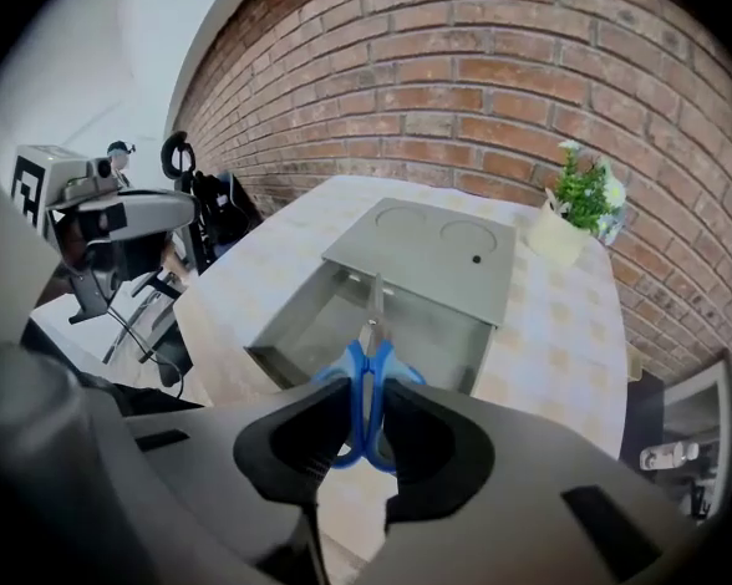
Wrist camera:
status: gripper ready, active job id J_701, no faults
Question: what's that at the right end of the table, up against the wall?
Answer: it's a pale pot with a green plant and white flowers.

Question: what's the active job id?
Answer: J_701

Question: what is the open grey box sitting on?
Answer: it's on a table with a checked cloth.

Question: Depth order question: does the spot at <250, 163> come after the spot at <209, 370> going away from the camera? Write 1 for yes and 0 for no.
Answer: 1

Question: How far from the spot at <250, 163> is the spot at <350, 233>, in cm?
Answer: roughly 94.7cm

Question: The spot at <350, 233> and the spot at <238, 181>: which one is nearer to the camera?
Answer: The spot at <350, 233> is nearer.

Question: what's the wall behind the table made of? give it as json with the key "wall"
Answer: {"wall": "brick"}

